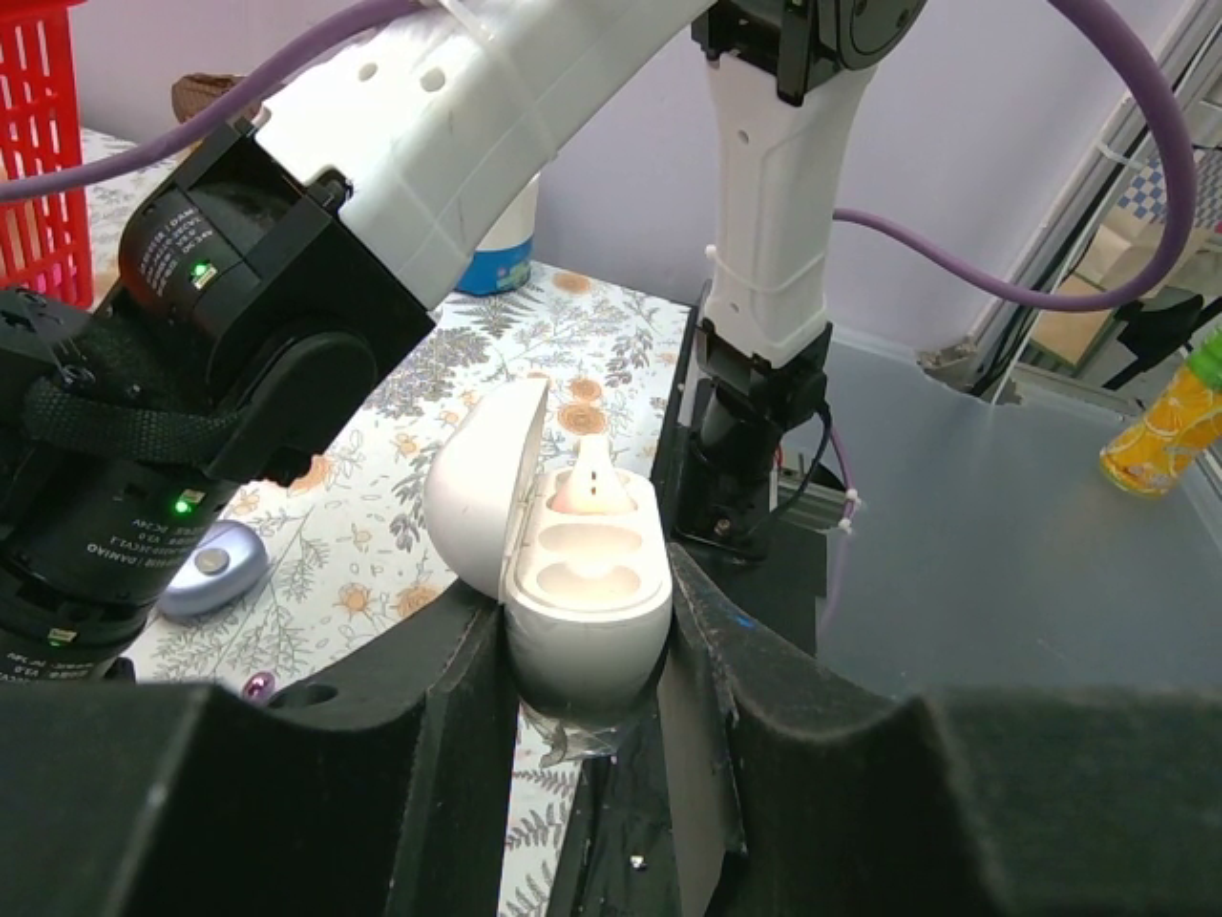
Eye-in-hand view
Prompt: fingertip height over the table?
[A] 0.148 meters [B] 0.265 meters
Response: B

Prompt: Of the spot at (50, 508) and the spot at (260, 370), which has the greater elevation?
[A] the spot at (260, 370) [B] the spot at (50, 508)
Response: A

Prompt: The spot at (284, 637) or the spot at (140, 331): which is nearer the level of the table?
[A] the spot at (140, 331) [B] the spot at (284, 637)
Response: B

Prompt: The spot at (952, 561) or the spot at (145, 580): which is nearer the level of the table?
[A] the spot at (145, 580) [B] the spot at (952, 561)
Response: B

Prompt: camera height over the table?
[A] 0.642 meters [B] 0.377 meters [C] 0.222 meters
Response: B

